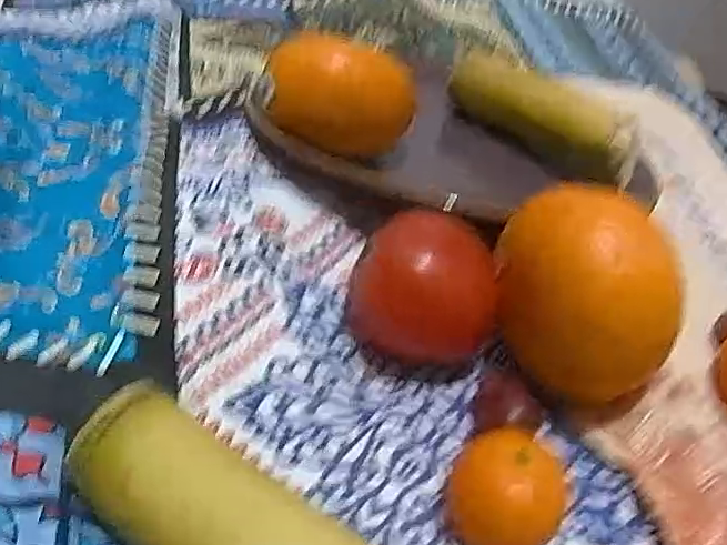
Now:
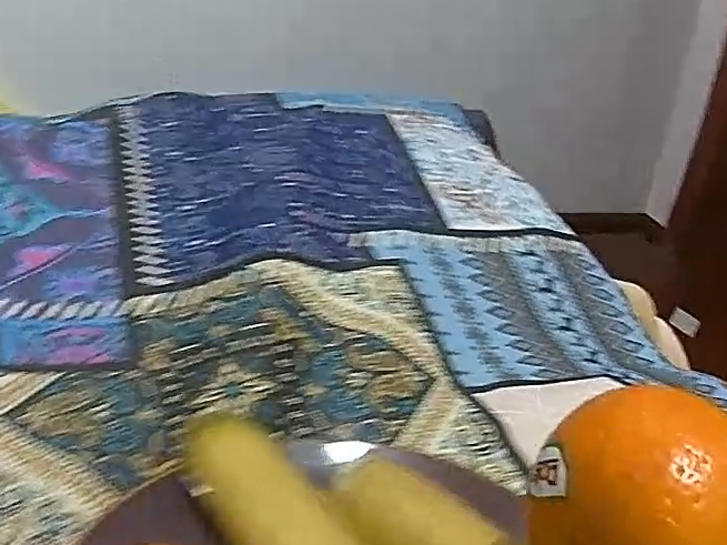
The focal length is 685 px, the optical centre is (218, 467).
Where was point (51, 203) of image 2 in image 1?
out of view
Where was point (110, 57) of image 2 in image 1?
out of view
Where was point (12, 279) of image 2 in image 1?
out of view
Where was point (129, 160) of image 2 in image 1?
out of view
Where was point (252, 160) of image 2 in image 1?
out of view
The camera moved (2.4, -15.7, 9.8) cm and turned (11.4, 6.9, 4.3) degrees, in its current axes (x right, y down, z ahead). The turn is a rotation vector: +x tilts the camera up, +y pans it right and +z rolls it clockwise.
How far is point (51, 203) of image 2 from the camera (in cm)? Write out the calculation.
Same point in image 1: out of view, so can't triangulate
Depth ≈ 40.2 cm
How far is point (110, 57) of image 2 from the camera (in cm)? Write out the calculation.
Same point in image 1: out of view, so can't triangulate
Depth ≈ 103.8 cm
